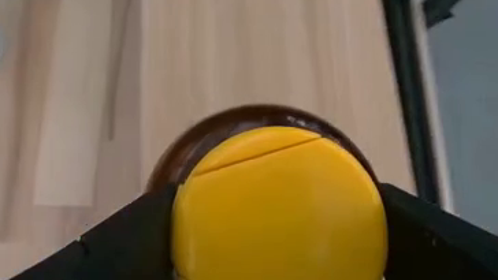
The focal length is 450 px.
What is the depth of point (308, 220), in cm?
9.1
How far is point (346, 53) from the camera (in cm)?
35.4
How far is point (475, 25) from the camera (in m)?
1.509
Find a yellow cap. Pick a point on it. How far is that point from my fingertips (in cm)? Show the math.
Where the fingertips would meet: at (280, 200), depth ~ 10.9 cm
Yellow cap: at (278, 238), depth ~ 9.1 cm
Forward = object depth - fingertip depth = 9.1 - 10.9 = -1.8 cm
Right of the fingertips ~ -0.2 cm
Down from the fingertips ~ 0.5 cm
Total distance = sqrt(forward**2 + right**2 + down**2) = sqrt((-1.8)**2 + (-0.2)**2 + 0.5**2) = 1.9 cm
